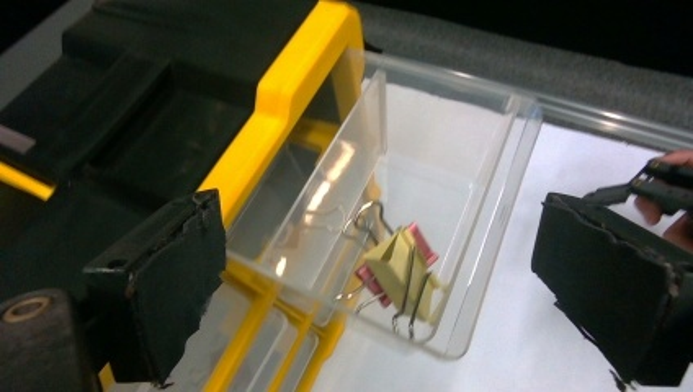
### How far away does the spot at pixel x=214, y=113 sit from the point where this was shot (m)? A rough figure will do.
0.16 meters

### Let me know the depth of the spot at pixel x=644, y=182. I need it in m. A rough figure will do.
0.31 meters

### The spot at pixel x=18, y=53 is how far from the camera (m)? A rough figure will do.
1.21 meters

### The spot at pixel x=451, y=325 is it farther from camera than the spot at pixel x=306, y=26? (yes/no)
no

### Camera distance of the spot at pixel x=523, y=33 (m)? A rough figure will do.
1.26 meters

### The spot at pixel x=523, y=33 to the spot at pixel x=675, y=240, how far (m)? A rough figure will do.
1.17 meters

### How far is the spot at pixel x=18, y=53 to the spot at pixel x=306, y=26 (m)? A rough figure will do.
1.57 meters

